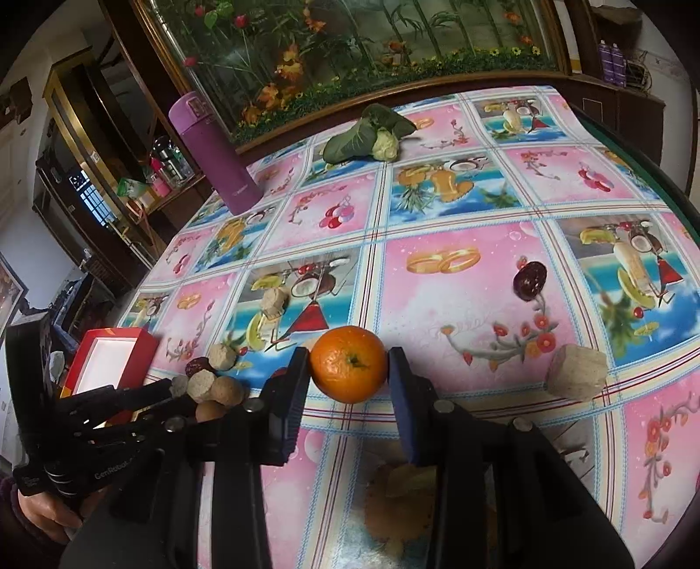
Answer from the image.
If something is placed just right of the orange seen at (349, 370) in the picture, is it on the side of the orange seen at (349, 370) that faces the dark plum?
yes

To close the gap between the dark plum and the orange seen at (349, 370) by moving only the orange seen at (349, 370), which way should the arm slide it in the image, right or left?
right

